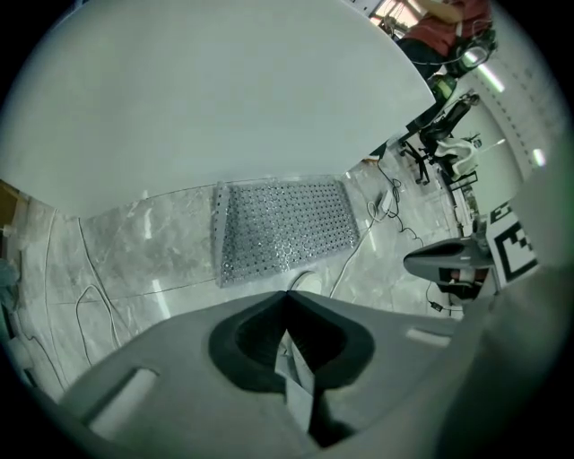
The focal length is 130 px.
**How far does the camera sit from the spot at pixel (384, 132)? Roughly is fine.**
approximately 39 cm

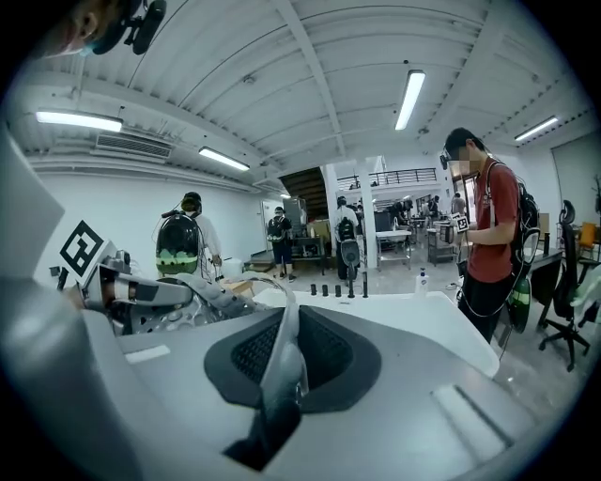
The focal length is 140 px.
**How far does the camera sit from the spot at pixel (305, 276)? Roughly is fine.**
approximately 298 cm

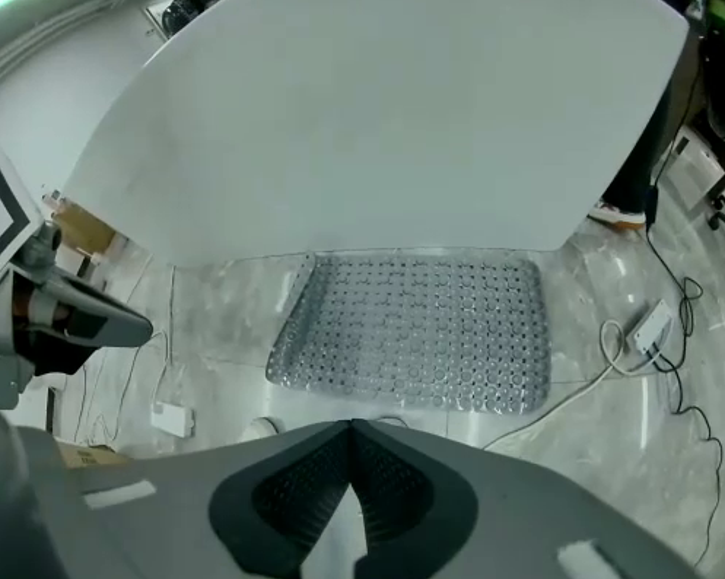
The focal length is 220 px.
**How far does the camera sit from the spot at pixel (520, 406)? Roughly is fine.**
approximately 36 cm

